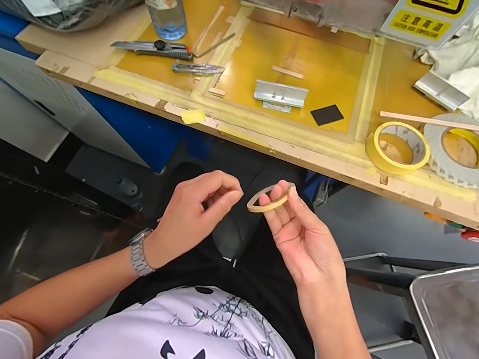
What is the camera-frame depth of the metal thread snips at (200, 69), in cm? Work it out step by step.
Edges: (171, 68), (224, 69)
Real size across the line of sight ≈ 11.0 cm
Size in the image = √((224 − 171)² + (69 − 68)²) = 53 px
Focal length ≈ 210 px
Distance = focal length × real size / size in the image = 210 × 11.0 / 53 = 43.6 cm
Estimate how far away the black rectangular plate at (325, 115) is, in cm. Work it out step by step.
Edges: (313, 119), (340, 111)
Real size across the line of sight ≈ 5.3 cm
Size in the image = √((340 − 313)² + (119 − 111)²) = 28 px
Distance = focal length × real size / size in the image = 210 × 5.3 / 28 = 39.8 cm
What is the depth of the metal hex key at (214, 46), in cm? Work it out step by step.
Edges: (193, 56), (234, 35)
Real size across the line of sight ≈ 10.3 cm
Size in the image = √((234 − 193)² + (56 − 35)²) = 46 px
Distance = focal length × real size / size in the image = 210 × 10.3 / 46 = 47.0 cm
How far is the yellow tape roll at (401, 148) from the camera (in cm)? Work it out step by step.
Edges: (365, 149), (429, 149)
Real size across the line of sight ≈ 11.3 cm
Size in the image = 429 − 365 = 64 px
Distance = focal length × real size / size in the image = 210 × 11.3 / 64 = 37.1 cm
